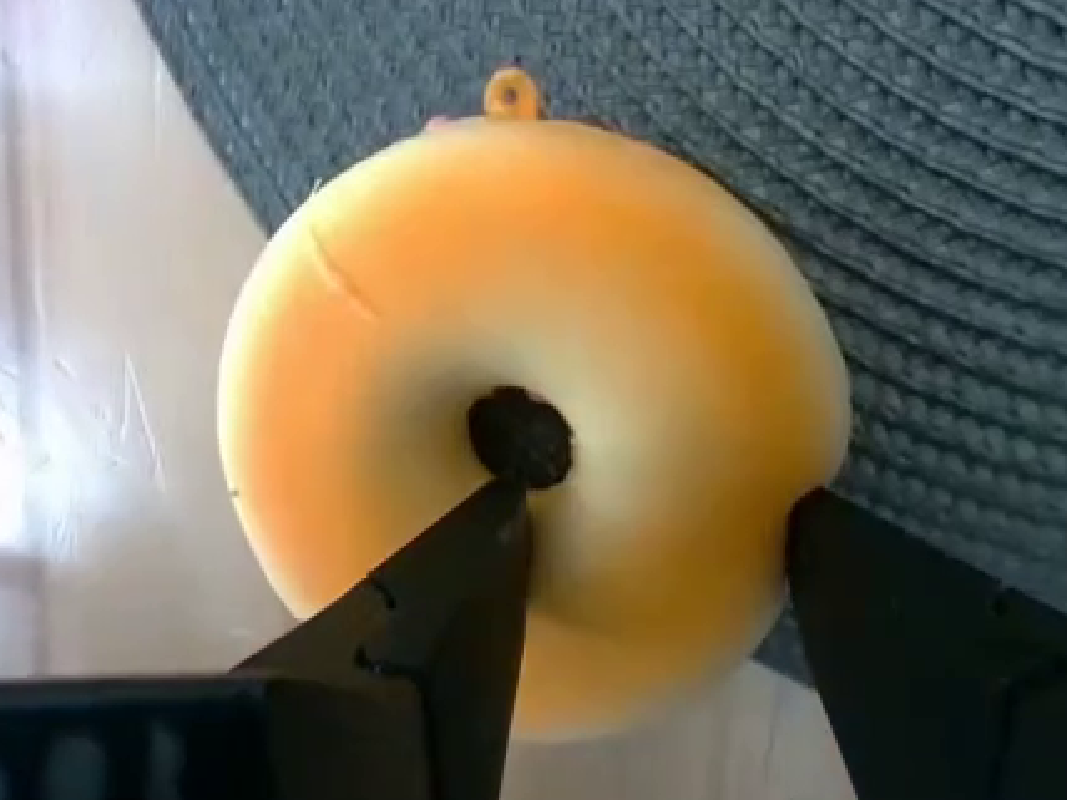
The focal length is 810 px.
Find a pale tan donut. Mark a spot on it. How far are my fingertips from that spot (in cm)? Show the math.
Where the fingertips would meet: pixel (667, 517), depth ≈ 11.0 cm
Pale tan donut: pixel (522, 255), depth ≈ 9.8 cm
Ahead = object depth − fingertip depth = 9.8 − 11.0 = -1.2 cm
Right of the fingertips ≈ -1.9 cm
Down from the fingertips ≈ -3.4 cm
Distance = √(ahead² + right² + down²) = √((-1.2)² + (-1.9)² + (-3.4)²) = 4.1 cm
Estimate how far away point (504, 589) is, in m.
0.09
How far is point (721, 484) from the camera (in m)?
0.10
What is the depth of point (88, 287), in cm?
14.5
